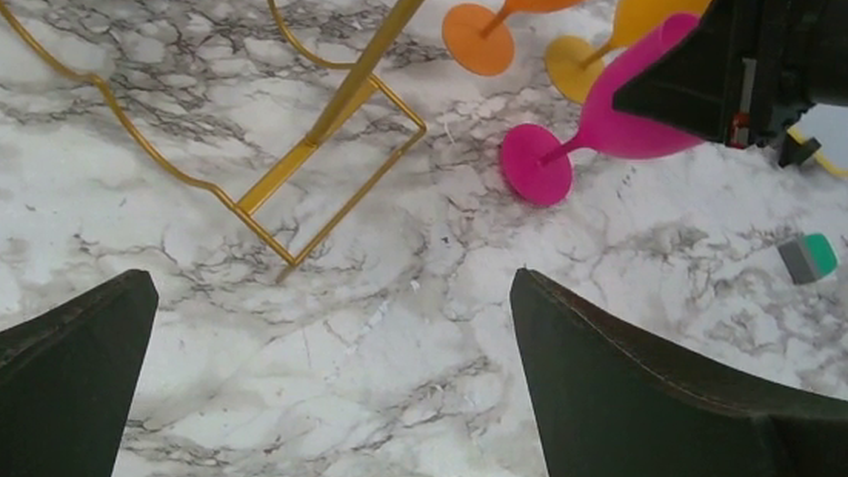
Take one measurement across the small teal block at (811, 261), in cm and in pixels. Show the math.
Real span ≈ 4.6 cm
Edges: (798, 236), (820, 279)
Apparent span = √((820 − 798)² + (279 − 236)²) = 48 px
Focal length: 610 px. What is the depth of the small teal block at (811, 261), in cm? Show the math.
Distance from the camera = focal length × real span / apparent span = 610 × 4.6 / 48 = 58.5 cm
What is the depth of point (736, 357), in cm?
55.5
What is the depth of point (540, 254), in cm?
51.0
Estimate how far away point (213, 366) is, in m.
0.393
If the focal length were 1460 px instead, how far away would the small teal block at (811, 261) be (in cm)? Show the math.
Distance from the camera = focal length × real span / apparent span = 1460 × 4.6 / 48 = 139.9 cm
